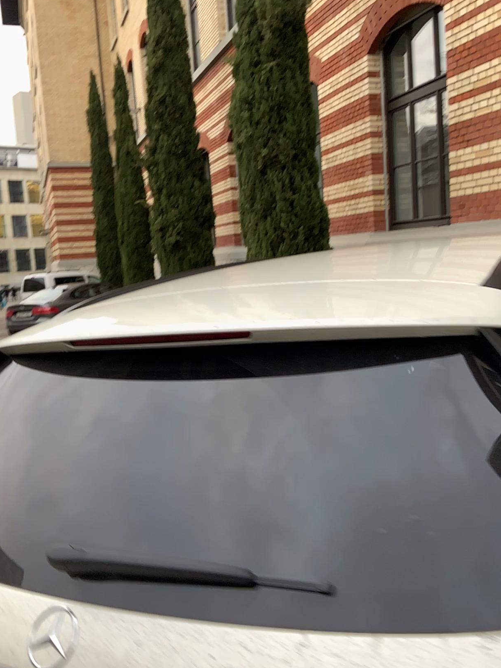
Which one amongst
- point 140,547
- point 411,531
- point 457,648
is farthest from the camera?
point 140,547

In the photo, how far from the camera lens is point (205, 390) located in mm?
1017

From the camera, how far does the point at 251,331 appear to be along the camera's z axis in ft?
3.20

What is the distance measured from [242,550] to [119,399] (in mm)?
367

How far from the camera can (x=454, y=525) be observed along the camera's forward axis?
2.56 feet

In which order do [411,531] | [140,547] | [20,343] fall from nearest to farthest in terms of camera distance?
[411,531] → [140,547] → [20,343]

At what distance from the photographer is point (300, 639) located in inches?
29.6

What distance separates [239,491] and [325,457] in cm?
12

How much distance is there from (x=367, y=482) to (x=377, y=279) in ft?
1.39

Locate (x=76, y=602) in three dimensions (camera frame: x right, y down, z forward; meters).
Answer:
(-0.23, 0.36, 0.89)

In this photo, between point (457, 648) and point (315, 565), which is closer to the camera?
point (457, 648)

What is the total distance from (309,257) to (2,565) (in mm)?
933

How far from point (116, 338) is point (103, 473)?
0.74 feet

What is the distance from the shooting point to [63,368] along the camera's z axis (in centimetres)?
124

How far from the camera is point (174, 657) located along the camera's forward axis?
789 mm

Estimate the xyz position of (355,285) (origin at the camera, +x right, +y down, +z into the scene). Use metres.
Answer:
(0.18, -0.08, 1.12)

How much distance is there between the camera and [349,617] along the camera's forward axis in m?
0.75

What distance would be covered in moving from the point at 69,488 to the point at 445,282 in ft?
2.26

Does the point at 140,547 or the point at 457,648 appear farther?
the point at 140,547

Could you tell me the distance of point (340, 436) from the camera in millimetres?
883

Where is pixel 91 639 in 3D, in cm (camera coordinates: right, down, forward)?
(-20, 39, 85)

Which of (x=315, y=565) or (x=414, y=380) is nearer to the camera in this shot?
(x=315, y=565)

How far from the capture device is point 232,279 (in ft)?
4.62
